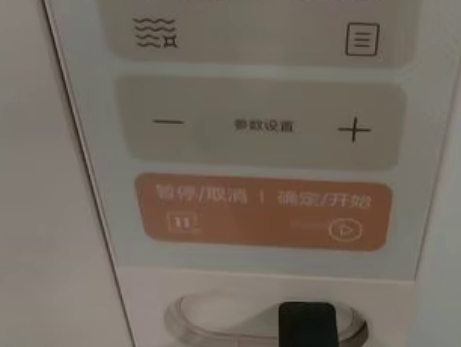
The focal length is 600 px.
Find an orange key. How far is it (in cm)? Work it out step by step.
Location: (264, 213)
Opposite edges: (139, 207), (389, 218)
Size in the image = sqrt((389 - 139)^2 + (218 - 207)^2) = 250 px
Real size: about 5.9 cm
Depth = focal length * real size / size in the image = 600 * 5.9 / 250 = 14.2 cm
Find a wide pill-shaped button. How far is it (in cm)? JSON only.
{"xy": [210, 317], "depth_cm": 16.7}
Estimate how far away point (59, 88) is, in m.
0.122
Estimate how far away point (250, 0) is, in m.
0.106
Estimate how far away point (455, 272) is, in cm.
23.4
